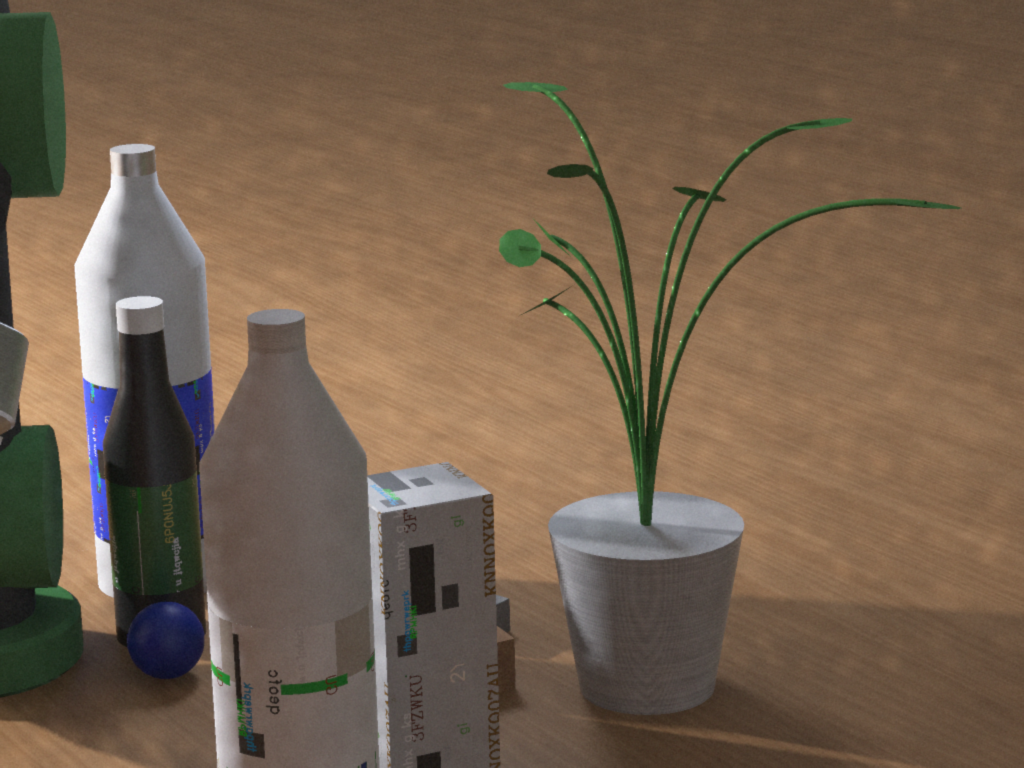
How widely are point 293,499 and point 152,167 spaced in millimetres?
485

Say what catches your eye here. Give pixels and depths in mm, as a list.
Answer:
- bottle [150, 477]: 1690 mm

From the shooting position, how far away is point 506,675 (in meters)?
1.65

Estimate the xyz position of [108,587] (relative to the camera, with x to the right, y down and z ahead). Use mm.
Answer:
(-281, 142, 1821)

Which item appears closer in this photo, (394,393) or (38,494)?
(38,494)

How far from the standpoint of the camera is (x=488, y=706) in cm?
148.6

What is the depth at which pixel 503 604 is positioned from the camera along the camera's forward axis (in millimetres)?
1734

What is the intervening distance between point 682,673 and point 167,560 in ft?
1.16

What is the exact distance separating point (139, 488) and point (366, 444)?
0.45 m

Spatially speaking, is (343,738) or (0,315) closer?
(343,738)

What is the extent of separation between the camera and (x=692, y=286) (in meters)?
2.57

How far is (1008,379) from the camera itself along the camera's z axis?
2.26 metres

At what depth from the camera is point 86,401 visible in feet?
5.88

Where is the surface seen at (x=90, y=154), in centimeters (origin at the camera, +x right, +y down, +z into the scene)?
(-52.1, -28.3, 322.3)

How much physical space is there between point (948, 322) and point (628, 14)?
5.927ft

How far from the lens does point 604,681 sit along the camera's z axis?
5.294 ft

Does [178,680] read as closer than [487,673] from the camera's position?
No

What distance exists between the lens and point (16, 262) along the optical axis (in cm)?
272.0
